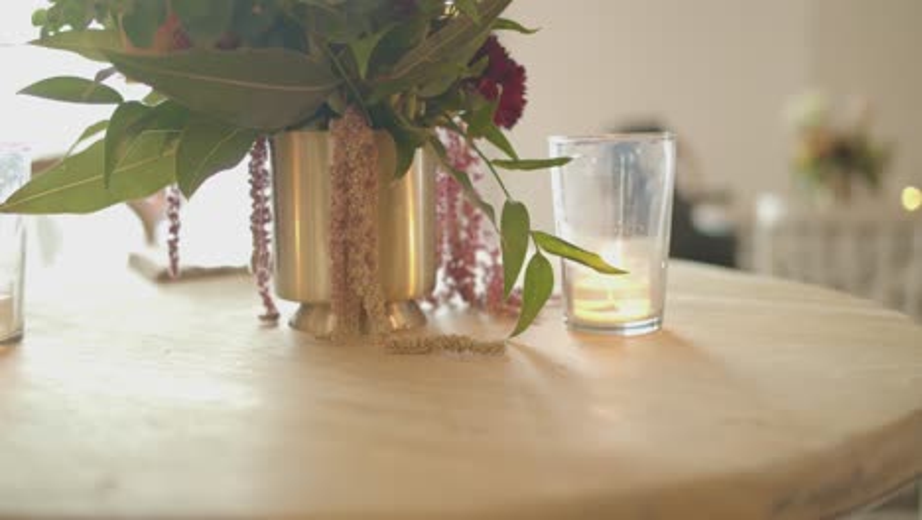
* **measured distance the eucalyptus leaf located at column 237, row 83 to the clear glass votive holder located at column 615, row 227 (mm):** 258
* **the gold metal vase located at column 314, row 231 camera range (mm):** 866
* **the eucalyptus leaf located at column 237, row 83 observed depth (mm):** 766
